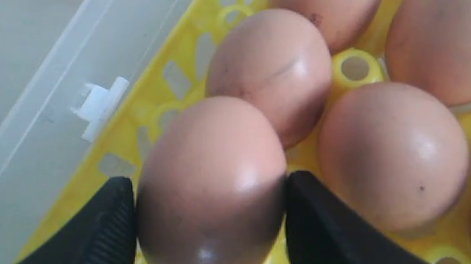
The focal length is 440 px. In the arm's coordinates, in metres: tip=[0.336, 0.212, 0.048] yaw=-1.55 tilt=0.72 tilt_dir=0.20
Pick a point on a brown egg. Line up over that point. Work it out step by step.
Brown egg: pixel (211, 156)
Spot straight below the gripper: (209, 208)
Offset right in the picture ≈ 0.003 m
Offset up in the picture ≈ 0.011 m
Picture right, in the arm's axes = (cos(yaw), sin(yaw)) = (cos(-1.55), sin(-1.55)) = (0.021, -1.000)
Picture up, in the arm's axes = (-sin(yaw), cos(yaw)) = (1.000, 0.021)
Move = offset right × picture right + offset up × picture up = 0.003 × (0.021, -1.000) + 0.011 × (1.000, 0.021) = (0.011, -0.003) m
Target = tip + move = (0.336, 0.212) + (0.011, -0.003) = (0.347, 0.209) m
Length of the move = √(0.011² + (-0.003)²) = 0.011 m
Lined up already (within 0.02 m)? 0.011 < 0.02, so yes
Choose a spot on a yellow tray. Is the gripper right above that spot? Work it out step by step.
Yellow tray: pixel (154, 123)
Spot straight below the gripper: (209, 208)
Offset right in the picture ≈ -0.023 m
Offset up in the picture ≈ 0.031 m
Picture right, in the arm's axes = (cos(yaw), sin(yaw)) = (cos(-1.55), sin(-1.55)) = (0.021, -1.000)
Picture up, in the arm's axes = (-sin(yaw), cos(yaw)) = (1.000, 0.021)
Move = offset right × picture right + offset up × picture up = -0.023 × (0.021, -1.000) + 0.031 × (1.000, 0.021) = (0.031, 0.024) m
Target = tip + move = (0.336, 0.212) + (0.031, 0.024) = (0.367, 0.236) m
Length of the move = √(0.031² + 0.024²) = 0.039 m
Lined up (within 0.02 m)? 0.039 ≥ 0.02, so no
